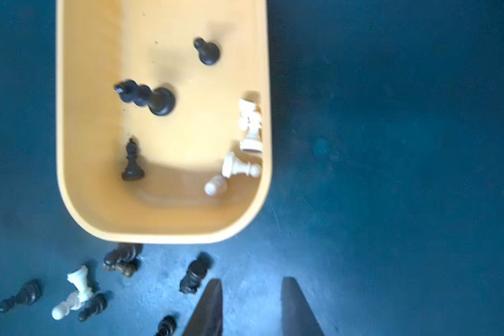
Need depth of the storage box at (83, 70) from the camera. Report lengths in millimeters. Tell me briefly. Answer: 230 mm or so.
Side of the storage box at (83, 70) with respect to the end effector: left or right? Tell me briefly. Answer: Left!
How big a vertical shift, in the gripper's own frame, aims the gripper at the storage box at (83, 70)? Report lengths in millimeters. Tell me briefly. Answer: 35 mm up relative to the gripper axis.
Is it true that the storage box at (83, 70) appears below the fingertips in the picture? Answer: No.
